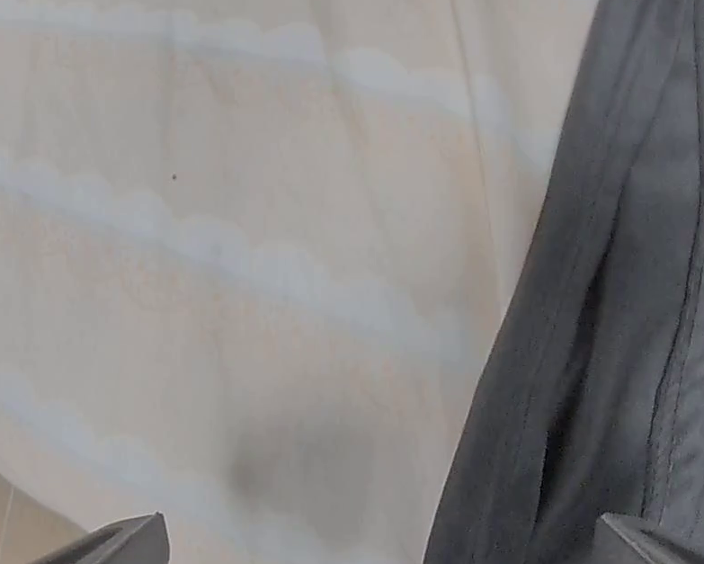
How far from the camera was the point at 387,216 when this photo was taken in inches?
5.64

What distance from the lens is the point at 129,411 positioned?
142 millimetres

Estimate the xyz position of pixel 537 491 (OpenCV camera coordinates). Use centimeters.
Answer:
(4.9, 5.6, 11.2)

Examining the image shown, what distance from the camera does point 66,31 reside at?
0.581 feet

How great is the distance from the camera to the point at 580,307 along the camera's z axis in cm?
12.2

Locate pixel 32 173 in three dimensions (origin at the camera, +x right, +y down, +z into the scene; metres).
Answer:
(-0.127, -0.044, 0.164)

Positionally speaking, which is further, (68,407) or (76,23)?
(76,23)

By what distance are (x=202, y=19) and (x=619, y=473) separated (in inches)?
8.42

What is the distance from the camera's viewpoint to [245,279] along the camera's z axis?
5.71 inches

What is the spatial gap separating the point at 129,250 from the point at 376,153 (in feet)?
0.29

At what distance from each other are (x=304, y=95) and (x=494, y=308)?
0.09m

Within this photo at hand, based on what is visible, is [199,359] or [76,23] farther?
[76,23]

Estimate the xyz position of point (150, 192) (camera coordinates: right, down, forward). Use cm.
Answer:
(-7.0, -3.1, 15.5)

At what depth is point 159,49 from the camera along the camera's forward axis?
0.549 ft

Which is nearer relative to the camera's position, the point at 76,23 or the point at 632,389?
the point at 632,389

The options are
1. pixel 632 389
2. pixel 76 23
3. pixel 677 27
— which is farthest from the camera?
pixel 76 23

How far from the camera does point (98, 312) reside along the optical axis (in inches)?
5.88

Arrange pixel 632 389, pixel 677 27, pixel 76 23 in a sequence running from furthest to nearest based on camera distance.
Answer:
1. pixel 76 23
2. pixel 677 27
3. pixel 632 389

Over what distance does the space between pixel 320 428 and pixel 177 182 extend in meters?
0.10

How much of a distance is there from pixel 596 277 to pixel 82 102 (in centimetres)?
19.7

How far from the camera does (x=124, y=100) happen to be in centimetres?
16.4

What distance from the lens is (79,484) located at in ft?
0.47

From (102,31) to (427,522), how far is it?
0.738 feet
